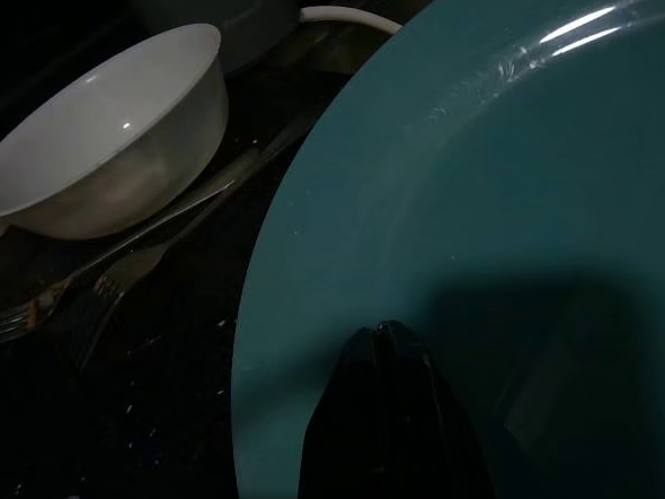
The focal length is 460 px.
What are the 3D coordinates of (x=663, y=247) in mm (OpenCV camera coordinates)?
(68, 0, 91)

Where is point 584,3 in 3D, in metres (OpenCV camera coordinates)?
(0.062, -0.060, 0.109)

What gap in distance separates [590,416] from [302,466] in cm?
5.4

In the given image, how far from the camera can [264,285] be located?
11.6cm

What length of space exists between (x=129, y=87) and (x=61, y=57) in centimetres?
17.2

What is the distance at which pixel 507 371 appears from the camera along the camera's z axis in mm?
93

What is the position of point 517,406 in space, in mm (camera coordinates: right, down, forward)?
(37, 31, 89)

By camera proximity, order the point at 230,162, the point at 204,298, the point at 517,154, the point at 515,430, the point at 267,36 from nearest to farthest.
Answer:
the point at 515,430 < the point at 517,154 < the point at 204,298 < the point at 230,162 < the point at 267,36

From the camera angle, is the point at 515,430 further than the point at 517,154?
No

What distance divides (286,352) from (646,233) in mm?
83

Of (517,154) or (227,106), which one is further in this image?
(227,106)

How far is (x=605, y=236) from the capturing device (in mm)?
98

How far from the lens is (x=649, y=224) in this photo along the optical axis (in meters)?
0.095

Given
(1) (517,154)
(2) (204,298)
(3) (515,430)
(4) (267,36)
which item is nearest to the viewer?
(3) (515,430)

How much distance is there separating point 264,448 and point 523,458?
5.1cm

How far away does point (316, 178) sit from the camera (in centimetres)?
12.5

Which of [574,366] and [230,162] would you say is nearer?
[574,366]

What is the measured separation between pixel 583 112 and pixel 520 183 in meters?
0.023

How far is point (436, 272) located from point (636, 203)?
4.6 cm

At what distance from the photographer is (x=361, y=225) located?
12.3 centimetres

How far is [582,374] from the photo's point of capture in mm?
87

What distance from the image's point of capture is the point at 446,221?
4.61 inches

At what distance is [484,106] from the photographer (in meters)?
0.123
